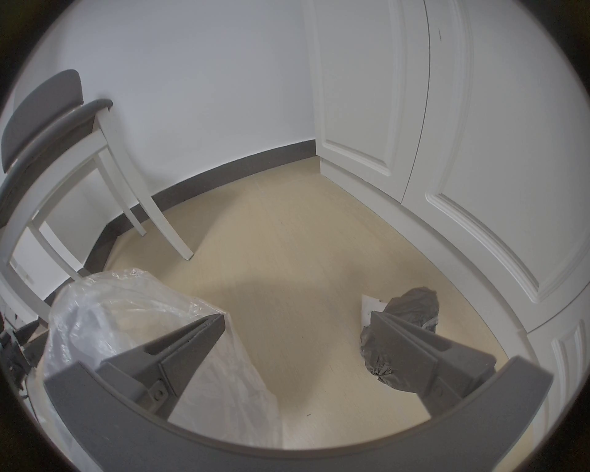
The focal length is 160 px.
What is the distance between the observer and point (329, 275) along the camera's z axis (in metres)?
0.33

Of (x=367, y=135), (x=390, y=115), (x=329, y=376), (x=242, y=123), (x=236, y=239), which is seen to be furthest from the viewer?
(x=242, y=123)

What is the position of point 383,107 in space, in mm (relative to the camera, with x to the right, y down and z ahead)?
(188, -272, 250)

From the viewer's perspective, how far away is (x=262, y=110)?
1.832ft

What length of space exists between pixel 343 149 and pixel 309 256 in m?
0.34

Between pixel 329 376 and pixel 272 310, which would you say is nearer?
pixel 329 376

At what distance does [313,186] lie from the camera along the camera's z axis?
0.59 meters

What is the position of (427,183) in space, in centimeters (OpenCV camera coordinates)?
(25.9, -10.3, 24.4)

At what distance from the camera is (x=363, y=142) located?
0.35 m

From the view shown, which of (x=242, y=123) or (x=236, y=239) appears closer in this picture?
(x=236, y=239)

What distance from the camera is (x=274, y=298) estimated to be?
30.5 cm

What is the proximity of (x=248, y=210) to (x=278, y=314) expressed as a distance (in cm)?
36.0

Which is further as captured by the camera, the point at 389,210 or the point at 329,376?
the point at 389,210

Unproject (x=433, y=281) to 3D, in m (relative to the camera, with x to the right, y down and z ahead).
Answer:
(0.306, 0.100, 0.274)

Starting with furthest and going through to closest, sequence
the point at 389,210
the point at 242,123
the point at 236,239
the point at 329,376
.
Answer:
1. the point at 242,123
2. the point at 236,239
3. the point at 389,210
4. the point at 329,376

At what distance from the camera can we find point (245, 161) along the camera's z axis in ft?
2.22

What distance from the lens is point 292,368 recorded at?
213 mm

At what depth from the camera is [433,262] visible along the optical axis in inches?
11.82

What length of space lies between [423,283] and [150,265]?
29.78 inches

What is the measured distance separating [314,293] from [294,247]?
12.9 centimetres

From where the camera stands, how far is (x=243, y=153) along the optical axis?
65.2cm

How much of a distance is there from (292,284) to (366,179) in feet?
1.11

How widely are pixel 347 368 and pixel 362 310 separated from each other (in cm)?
10.4
